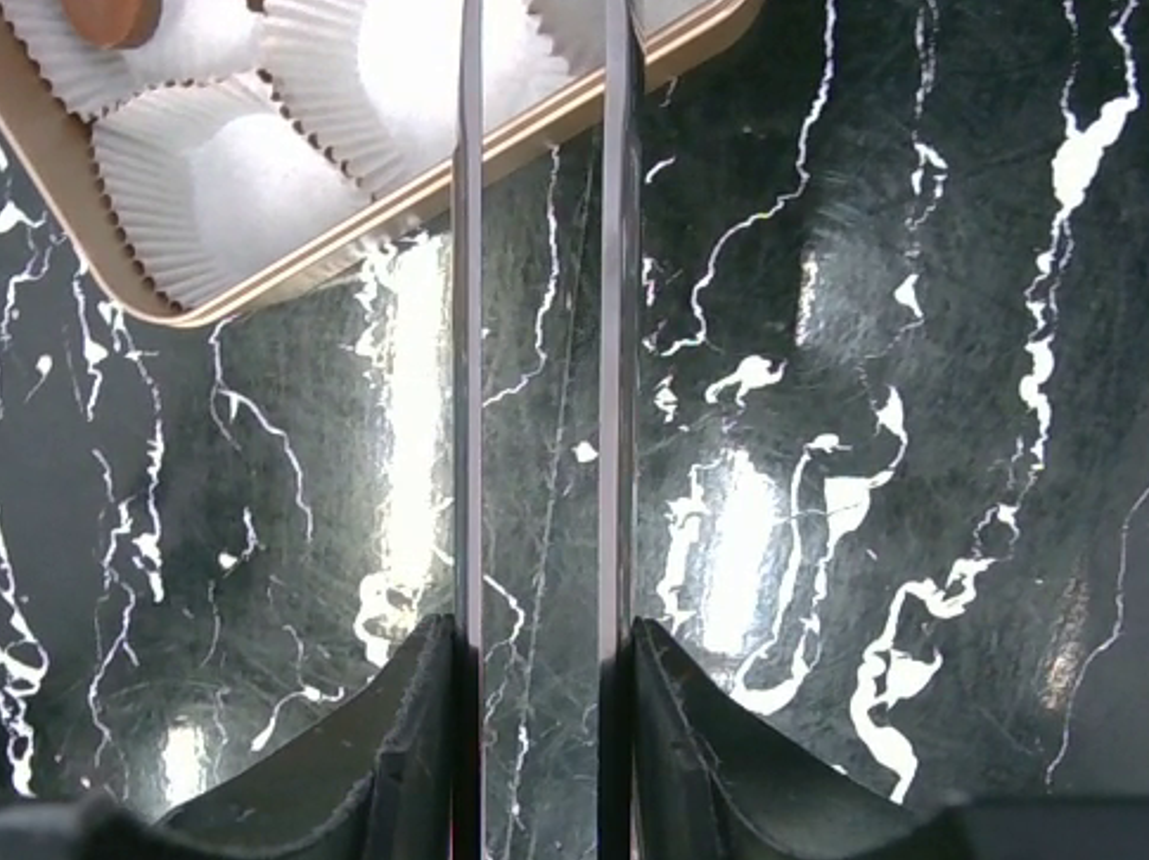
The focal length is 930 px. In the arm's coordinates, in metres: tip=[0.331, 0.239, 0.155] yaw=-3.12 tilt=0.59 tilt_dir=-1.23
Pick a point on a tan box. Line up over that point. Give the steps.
Tan box: pixel (48, 136)
Spot straight below the gripper: (648, 440)
Offset right in the image ~ -0.153 m
Offset up in the image ~ 0.087 m
Image right, in the arm's axes = (cos(yaw), sin(yaw)) = (cos(-3.12), sin(-3.12)) = (-1.000, -0.022)
Image up, in the arm's axes = (-sin(yaw), cos(yaw)) = (0.022, -1.000)
Move = offset right * image right + offset up * image up = -0.153 * (-1.000, -0.022) + 0.087 * (0.022, -1.000) = (0.155, -0.084) m
New position = tip + move = (0.331, 0.239) + (0.155, -0.084) = (0.486, 0.155) m
Distance to move = sqrt(0.155**2 + (-0.084)**2) = 0.176 m
Lined up before the move (within 0.02 m)? 0.176 >= 0.02, so no
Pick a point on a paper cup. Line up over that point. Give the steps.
Paper cup: pixel (216, 188)
Spot straight below the gripper: (648, 440)
Offset right in the image ~ -0.128 m
Offset up in the image ~ 0.075 m
Image right, in the arm's axes = (cos(yaw), sin(yaw)) = (cos(-3.12), sin(-3.12)) = (-1.000, -0.022)
Image up, in the arm's axes = (-sin(yaw), cos(yaw)) = (0.022, -1.000)
Move = offset right * image right + offset up * image up = -0.128 * (-1.000, -0.022) + 0.075 * (0.022, -1.000) = (0.130, -0.072) m
New position = tip + move = (0.331, 0.239) + (0.130, -0.072) = (0.461, 0.167) m
Distance to move = sqrt(0.130**2 + (-0.072)**2) = 0.149 m
Lined up before the move (within 0.02 m)? 0.149 >= 0.02, so no
